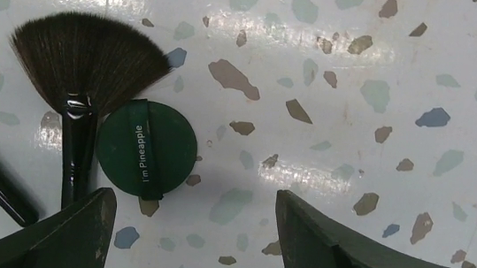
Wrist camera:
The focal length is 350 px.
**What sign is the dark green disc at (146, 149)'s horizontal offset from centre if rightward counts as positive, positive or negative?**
Negative.

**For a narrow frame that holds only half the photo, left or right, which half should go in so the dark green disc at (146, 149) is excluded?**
Right.

